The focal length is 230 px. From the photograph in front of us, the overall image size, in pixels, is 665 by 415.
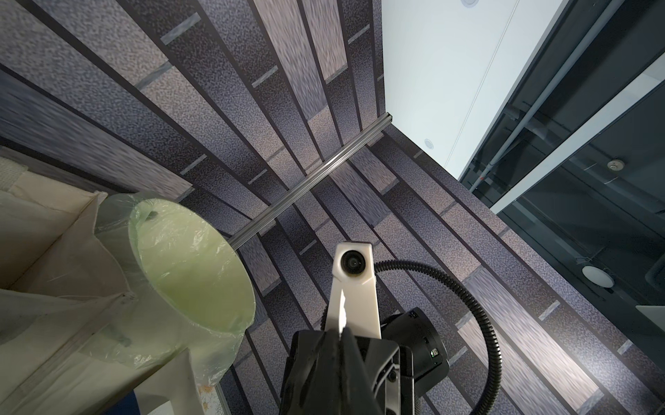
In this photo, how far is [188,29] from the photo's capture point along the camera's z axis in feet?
1.275

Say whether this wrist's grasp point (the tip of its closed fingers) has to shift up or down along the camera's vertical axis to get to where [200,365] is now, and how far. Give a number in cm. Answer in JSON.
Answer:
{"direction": "down", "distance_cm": 15.5}

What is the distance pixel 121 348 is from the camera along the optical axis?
27.5cm

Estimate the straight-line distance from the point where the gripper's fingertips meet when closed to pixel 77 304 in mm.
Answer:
278

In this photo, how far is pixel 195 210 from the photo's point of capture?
2.196 ft

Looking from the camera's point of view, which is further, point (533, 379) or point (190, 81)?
point (533, 379)

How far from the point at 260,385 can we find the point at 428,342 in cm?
66.8

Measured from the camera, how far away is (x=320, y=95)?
67.0 centimetres

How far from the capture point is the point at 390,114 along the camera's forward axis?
0.928m

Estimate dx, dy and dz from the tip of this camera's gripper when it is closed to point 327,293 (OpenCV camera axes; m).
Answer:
(-0.026, 0.210, 0.652)

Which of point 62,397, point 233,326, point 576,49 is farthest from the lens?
point 576,49

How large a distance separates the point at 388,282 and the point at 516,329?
1.140 ft

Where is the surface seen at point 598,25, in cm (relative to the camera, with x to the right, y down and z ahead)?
(159.0, -102.9, 141.2)

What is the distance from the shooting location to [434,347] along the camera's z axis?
0.805 ft

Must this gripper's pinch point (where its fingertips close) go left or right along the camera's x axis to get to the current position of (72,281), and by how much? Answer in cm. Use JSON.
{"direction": "left", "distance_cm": 27.9}

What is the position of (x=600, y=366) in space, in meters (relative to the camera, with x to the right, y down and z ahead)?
(0.647, 0.367, 0.570)

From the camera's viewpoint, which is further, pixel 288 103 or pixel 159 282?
pixel 288 103

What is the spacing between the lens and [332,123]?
2.557ft

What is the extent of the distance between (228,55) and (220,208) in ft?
1.363

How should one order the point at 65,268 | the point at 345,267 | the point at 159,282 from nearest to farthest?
1. the point at 345,267
2. the point at 65,268
3. the point at 159,282

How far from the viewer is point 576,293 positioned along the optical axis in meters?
0.625

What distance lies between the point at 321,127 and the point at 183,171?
40.9 centimetres

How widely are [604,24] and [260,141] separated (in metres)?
2.154

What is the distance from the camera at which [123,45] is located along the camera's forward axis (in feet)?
1.157

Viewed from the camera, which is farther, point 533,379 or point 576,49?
point 576,49

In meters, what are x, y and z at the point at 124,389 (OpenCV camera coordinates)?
(-0.274, 0.222, 0.302)

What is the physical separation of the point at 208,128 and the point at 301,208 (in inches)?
16.40
